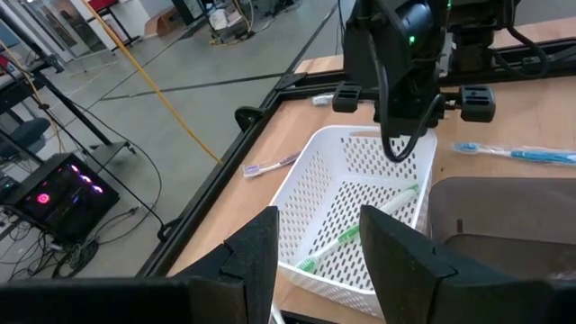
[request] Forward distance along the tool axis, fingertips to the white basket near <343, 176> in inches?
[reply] 10.4 in
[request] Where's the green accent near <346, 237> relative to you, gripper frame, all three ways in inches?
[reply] Right: 2.2 in; down: 5.5 in; forward: 7.7 in
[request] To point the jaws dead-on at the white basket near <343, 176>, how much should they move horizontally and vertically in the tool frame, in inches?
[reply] Right: 2.3 in; down: 3.6 in
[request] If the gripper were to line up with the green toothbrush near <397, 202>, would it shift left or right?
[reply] Right
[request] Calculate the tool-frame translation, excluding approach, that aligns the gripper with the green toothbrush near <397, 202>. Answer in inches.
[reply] Right: 4.6 in; down: 4.2 in
